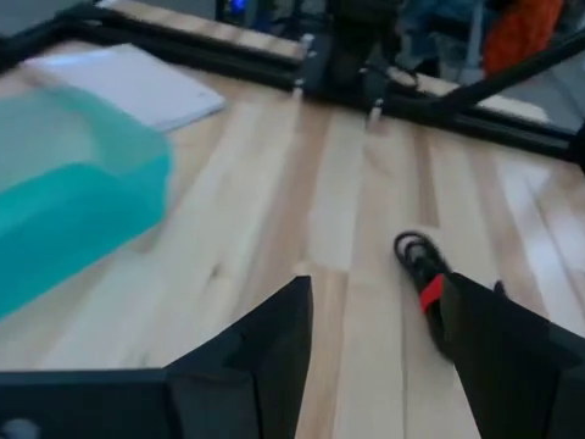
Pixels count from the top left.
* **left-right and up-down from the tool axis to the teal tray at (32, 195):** left: 25 centimeters and down: 3 centimeters
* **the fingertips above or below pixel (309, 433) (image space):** above
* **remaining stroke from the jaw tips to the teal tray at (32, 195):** 20 centimeters
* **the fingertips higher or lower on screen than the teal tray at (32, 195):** lower
